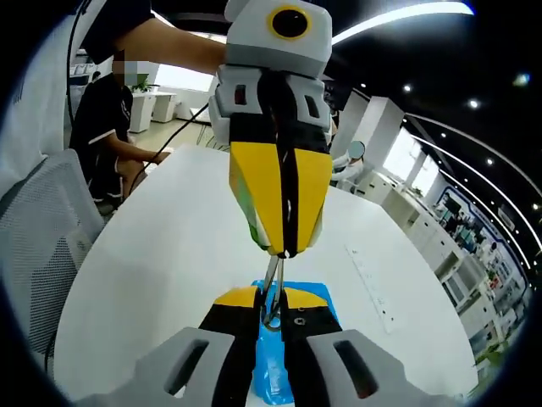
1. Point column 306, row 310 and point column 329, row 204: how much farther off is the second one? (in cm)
59.8 cm
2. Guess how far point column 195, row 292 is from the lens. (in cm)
22.1 cm
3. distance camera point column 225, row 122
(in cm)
8.2 cm
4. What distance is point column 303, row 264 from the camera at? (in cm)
35.6 cm
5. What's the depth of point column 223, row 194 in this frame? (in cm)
46.1 cm
